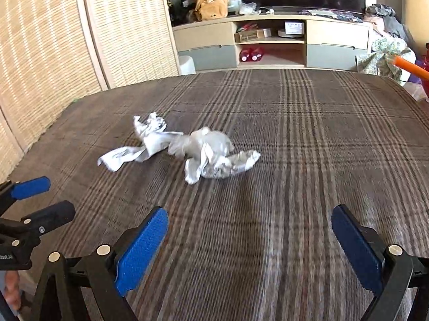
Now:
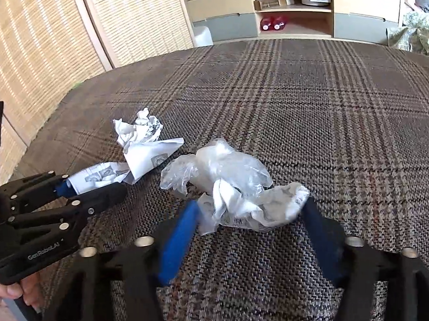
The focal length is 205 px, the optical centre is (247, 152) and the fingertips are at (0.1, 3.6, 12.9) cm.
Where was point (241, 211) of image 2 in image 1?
[218, 163]
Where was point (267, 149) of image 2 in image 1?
[234, 137]
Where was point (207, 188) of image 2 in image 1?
[195, 154]
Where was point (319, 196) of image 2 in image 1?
[266, 159]
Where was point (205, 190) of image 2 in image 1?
[194, 155]
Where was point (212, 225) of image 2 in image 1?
[197, 176]
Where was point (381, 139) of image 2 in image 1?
[313, 130]
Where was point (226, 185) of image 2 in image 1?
[209, 147]
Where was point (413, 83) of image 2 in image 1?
[351, 95]
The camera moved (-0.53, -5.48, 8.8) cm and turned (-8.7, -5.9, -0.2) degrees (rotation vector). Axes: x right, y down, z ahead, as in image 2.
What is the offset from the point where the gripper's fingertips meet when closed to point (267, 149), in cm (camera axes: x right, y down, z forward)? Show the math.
Same point in image 1: (234, 137)
Lens distortion: small
Corrected for the turn = (234, 137) rotated by (8.7, 5.9, 0.2) degrees = (255, 105)
Disparity in y = 105 - 149 = -44 px
Pixels from centre = 105 - 152 = -47 px
Depth = (focal length * move down - pixels from centre * move ahead) / disparity = (205 * (-5.48) - (-47) * 8.8) / (-44) = (-1123.4 - (-413.6)) / (-44) = -709.8 / (-44) = 16.1 cm
Right of the camera = (x - centre x) * depth / focal length = (267 - 247) * 16.1 / 205 = 1.6 cm
Down from the camera = (y - centre y) * depth / focal length = (149 - 152) * 16.1 / 205 = -0.2 cm
From the fingertips = (right, down, depth) - fingertips = (1.6, -0.2, 16.1) - (0.1, 3.6, 12.9) = (1.5, -3.8, 3.2) cm
Between the fingers? no
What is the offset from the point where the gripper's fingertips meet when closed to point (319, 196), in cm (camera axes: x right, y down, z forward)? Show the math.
Same point in image 1: (266, 159)
Lens distortion: small
Corrected for the turn = (266, 159) rotated by (8.7, 5.9, 0.2) degrees = (288, 128)
Disparity in y = 128 - 196 = -68 px
Pixels from centre = 128 - 152 = -24 px
Depth = (focal length * move down - pixels from centre * move ahead) / disparity = (205 * (-5.48) - (-24) * 8.8) / (-68) = (-1123.4 - (-211.2)) / (-68) = -912.2 / (-68) = 13.4 cm
Right of the camera ≈ 5.0 cm
Down from the camera ≈ 3.1 cm
From the fingertips = (right, down, depth) - fingertips = (5.0, 3.1, 13.4) - (0.1, 3.6, 12.9) = (4.9, -0.5, 0.5) cm
Between the fingers? maybe
